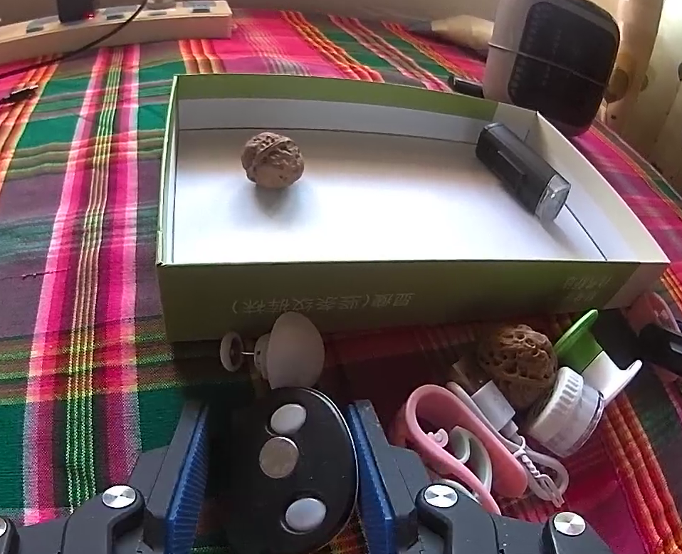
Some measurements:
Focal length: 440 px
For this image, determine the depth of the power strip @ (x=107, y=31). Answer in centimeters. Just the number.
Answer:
31.5
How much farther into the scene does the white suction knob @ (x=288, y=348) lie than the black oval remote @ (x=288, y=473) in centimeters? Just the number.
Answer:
2.7
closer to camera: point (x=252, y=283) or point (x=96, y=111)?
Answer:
point (x=252, y=283)
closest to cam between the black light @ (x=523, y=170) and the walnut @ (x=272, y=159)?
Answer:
walnut
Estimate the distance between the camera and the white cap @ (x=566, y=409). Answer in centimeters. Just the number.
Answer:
12.4
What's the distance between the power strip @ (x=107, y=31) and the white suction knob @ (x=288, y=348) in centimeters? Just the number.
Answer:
37.1
